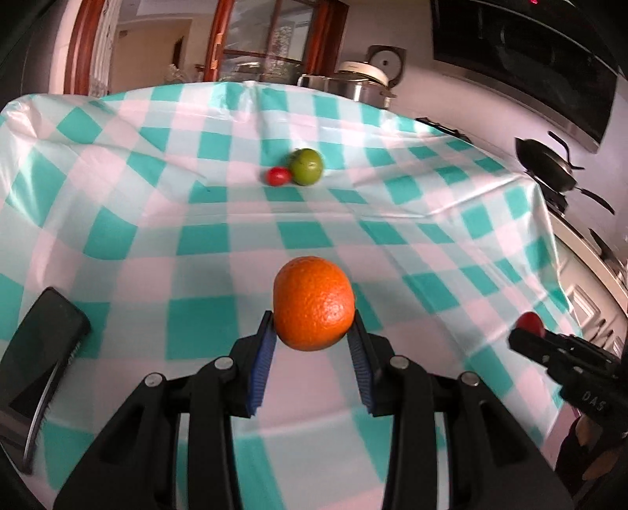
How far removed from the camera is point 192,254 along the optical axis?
0.713ft

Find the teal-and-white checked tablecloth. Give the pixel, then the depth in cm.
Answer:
(204, 235), 24.4 cm

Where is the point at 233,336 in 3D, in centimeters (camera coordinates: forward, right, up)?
(16.0, -5.7, -5.5)

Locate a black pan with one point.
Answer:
[550,165]

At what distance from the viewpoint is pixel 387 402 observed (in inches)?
2.60

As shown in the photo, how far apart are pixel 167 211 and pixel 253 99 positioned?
0.27 metres

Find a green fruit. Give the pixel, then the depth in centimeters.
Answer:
(307, 166), 36.3 centimeters

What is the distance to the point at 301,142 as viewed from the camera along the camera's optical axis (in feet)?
1.35

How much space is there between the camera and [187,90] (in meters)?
0.31

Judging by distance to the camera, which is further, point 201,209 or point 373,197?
point 373,197

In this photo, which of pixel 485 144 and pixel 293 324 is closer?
pixel 293 324

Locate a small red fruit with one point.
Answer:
[278, 175]

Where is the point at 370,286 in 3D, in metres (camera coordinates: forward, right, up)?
(0.230, 0.056, -0.026)

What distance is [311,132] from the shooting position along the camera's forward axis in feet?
1.37

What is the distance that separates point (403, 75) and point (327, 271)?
4.413 feet

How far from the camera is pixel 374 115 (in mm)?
467

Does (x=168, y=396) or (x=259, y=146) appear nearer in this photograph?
(x=168, y=396)

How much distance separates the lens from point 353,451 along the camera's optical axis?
109mm

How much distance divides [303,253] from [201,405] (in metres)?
0.20

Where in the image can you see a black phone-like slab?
[43,353]

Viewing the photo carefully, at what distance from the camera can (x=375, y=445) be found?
113 mm

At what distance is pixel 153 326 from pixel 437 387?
0.18 m
